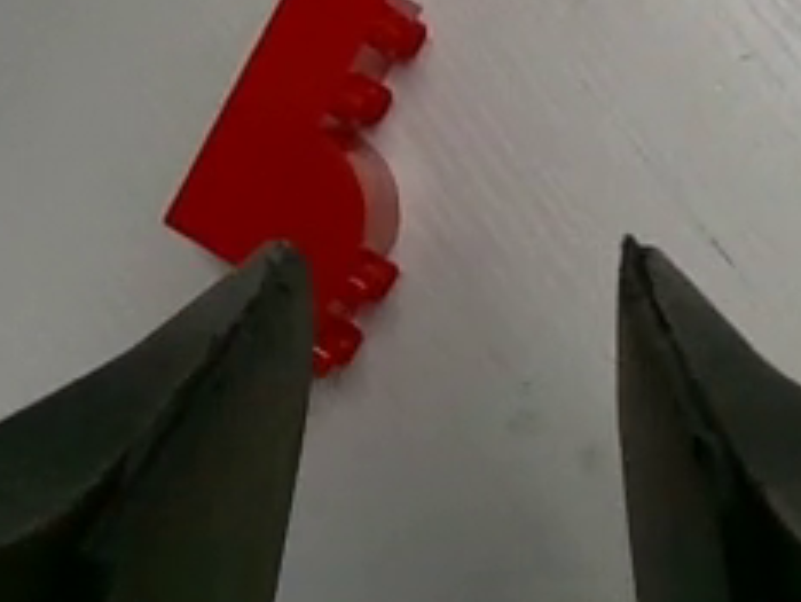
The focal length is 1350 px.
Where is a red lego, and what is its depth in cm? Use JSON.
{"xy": [287, 170], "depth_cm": 26.9}
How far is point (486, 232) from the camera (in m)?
0.293
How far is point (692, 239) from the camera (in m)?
0.287
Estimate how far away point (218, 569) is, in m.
0.101
